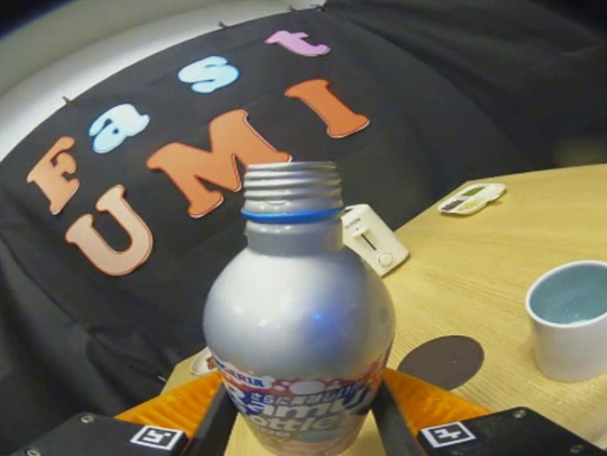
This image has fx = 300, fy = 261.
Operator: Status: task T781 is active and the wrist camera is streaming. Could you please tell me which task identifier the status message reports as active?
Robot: The active task is T781.
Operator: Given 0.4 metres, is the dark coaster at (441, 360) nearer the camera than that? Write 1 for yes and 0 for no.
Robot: 1
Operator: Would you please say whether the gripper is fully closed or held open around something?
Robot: Held open around an object
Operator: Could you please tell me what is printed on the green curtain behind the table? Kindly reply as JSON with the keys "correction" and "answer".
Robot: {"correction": "The curtain is black, not green.", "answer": "Colourful letters on it spell Fast UMI."}
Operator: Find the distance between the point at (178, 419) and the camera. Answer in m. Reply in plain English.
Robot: The point at (178, 419) sits about 0.077 metres away.
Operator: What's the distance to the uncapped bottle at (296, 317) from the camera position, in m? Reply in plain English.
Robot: I'd estimate 0.072 metres.
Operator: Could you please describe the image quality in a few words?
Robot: Slightly soft, with wide-angle distortion
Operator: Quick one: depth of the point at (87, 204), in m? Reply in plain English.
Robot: Estimated at 0.671 metres.
